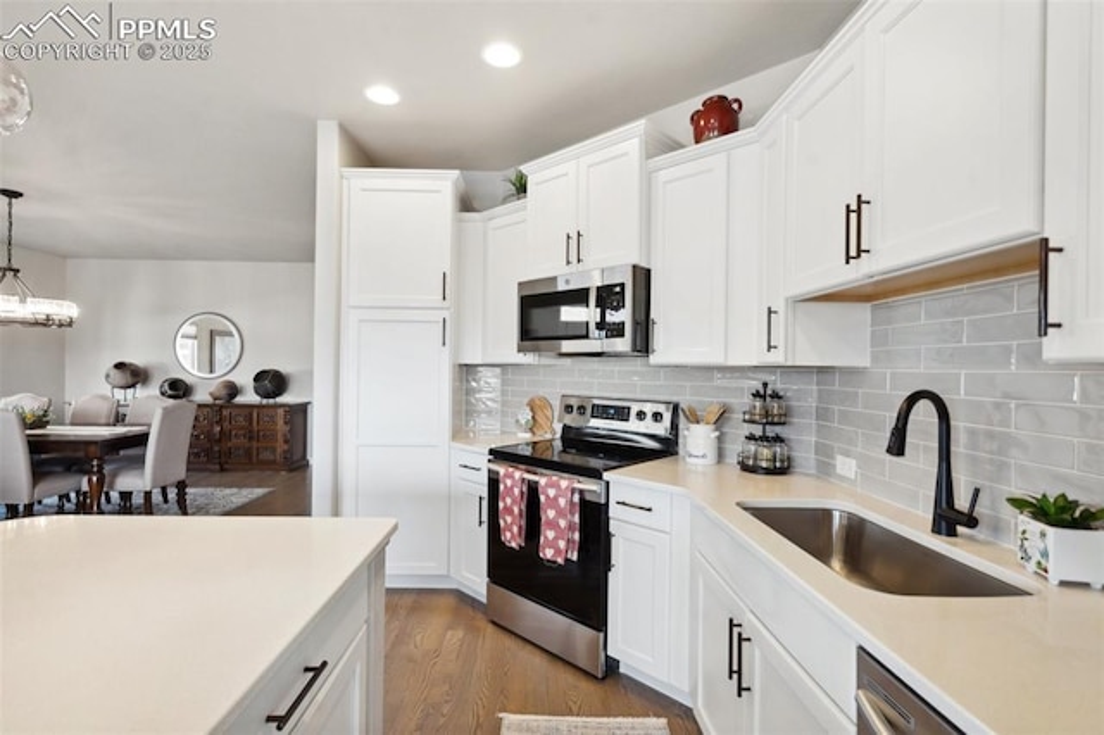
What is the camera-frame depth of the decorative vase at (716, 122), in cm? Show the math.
Opposite edges: (690, 119), (740, 119)
Actual size parallel to the image plane: about 22.0 cm
Apparent size = 740 - 690 = 50 px
Focal length: about 490 px
Depth = focal length * actual size / apparent size = 490 * 22.0 / 50 = 215.6 cm
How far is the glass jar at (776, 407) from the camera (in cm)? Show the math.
Opposite edges: (776, 390), (777, 424)
Actual size parallel to the image plane: about 14.4 cm
Apparent size = sqrt((777 - 776)^2 + (424 - 390)^2) = 34 px
Depth = focal length * actual size / apparent size = 490 * 14.4 / 34 = 207.5 cm
